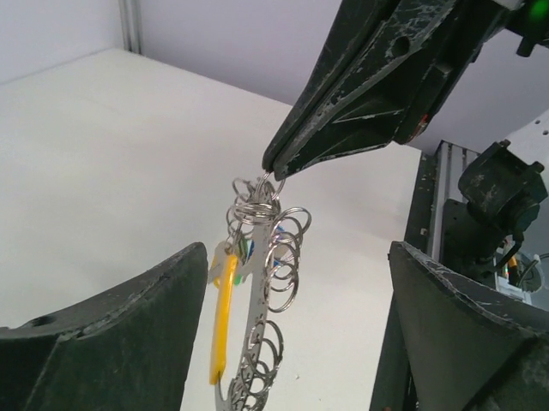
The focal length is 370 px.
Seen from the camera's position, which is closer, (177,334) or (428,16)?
(177,334)

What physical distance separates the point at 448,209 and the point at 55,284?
50.5 centimetres

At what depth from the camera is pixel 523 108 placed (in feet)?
2.083

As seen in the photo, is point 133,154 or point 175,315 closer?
point 175,315

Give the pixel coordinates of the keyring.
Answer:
[268, 283]

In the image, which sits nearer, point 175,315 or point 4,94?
point 175,315

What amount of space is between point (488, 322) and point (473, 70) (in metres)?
0.700

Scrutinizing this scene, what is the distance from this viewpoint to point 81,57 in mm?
777

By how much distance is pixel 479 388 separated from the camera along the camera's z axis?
0.238 ft

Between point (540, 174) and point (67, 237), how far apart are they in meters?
0.518

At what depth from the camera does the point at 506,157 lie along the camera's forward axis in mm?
395

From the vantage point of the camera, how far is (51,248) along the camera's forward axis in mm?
410

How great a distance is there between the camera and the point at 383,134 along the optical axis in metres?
0.208

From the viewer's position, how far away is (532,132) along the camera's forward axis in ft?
1.266

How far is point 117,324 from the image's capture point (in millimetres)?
80

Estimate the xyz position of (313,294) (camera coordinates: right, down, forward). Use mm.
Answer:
(44, 98, 408)

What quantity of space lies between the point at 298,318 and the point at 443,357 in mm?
301

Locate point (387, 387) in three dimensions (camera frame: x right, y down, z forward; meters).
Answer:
(0.107, 0.172, 0.339)

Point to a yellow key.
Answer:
(223,312)
